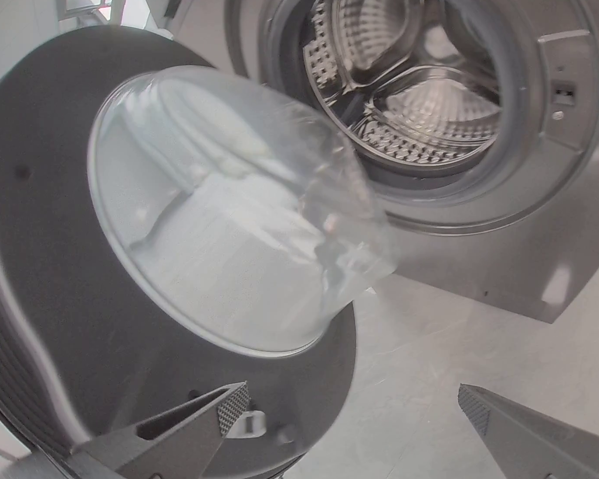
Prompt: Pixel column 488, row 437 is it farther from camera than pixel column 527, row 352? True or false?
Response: False

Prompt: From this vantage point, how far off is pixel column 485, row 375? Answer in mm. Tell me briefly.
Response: 311 mm or so.

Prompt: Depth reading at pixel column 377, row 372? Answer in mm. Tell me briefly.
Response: Depth: 461 mm.

